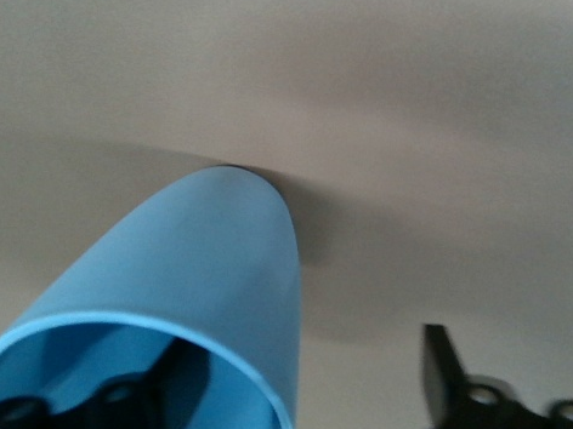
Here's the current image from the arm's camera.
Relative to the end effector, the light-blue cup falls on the left.
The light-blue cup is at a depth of 12 centimeters.
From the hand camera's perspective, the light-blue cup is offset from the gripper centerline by 4 centimeters up.
